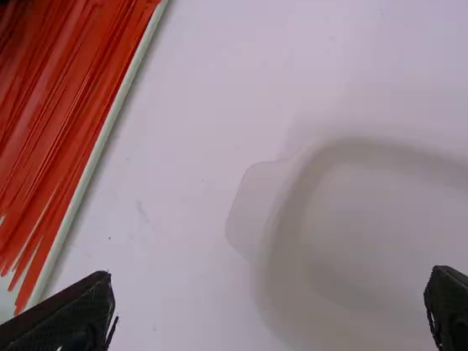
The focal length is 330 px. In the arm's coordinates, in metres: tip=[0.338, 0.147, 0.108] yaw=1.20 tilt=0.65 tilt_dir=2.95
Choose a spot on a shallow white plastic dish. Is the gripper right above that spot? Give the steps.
Shallow white plastic dish: pixel (342, 226)
Going straight down, the gripper lands at: (301, 252)
Offset right in the image ~ 0.030 m
Offset up in the image ~ 0.018 m
Image right, in the arm's axes = (cos(yaw), sin(yaw)) = (cos(1.20), sin(1.20)) = (0.362, 0.932)
Image up, in the arm's axes = (-sin(yaw), cos(yaw)) = (-0.932, 0.362)
Move = offset right * image right + offset up * image up = 0.030 * (0.362, 0.932) + 0.018 * (-0.932, 0.362) = (-0.006, 0.034) m
Goal = tip + move = (0.338, 0.147) + (-0.006, 0.034) = (0.332, 0.181) m
Distance to move = sqrt((-0.006)**2 + 0.034**2) = 0.035 m
Lined up (within 0.02 m)? 0.035 >= 0.02, so no
